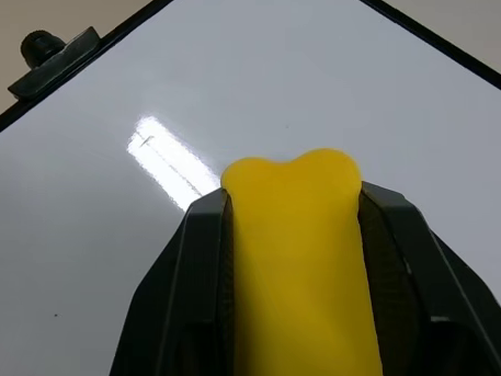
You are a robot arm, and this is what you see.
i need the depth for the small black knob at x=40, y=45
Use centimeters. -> The small black knob at x=40, y=45 sits about 13.6 cm away.
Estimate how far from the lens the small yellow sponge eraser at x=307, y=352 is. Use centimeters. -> The depth is 8.3 cm.
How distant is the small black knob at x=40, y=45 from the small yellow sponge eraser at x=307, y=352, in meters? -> They're about 0.119 m apart.
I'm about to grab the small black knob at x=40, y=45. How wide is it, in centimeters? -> Probably around 1.1 cm.
